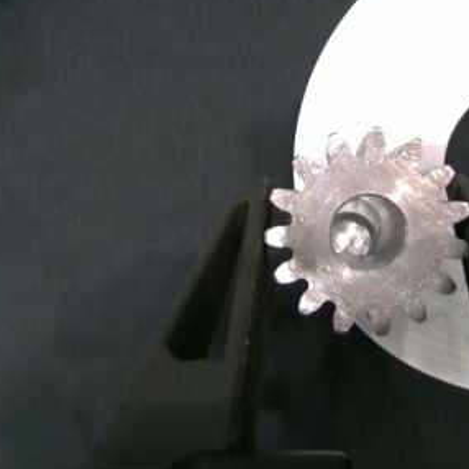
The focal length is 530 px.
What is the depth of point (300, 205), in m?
0.105
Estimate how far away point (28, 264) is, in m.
0.183
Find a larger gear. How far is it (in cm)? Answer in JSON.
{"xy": [371, 238], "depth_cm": 11.1}
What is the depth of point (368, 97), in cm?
15.0
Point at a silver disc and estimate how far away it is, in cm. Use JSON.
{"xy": [428, 46], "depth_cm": 14.6}
